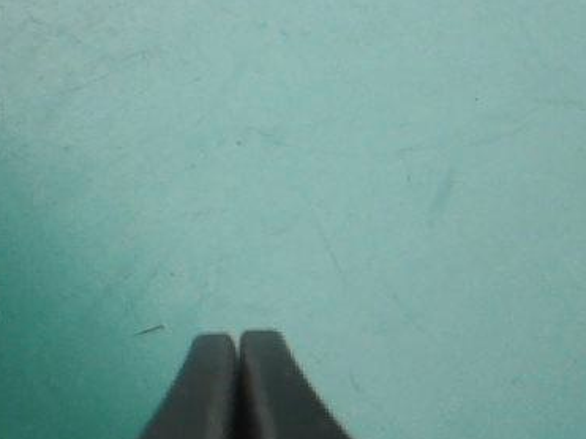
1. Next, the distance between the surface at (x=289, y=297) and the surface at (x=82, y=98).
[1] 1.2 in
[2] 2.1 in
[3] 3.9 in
[3] 3.9 in
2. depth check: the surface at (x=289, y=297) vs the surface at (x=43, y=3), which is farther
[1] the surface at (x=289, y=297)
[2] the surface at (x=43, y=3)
[2] the surface at (x=43, y=3)
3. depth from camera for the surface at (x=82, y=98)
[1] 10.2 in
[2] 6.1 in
[1] 10.2 in
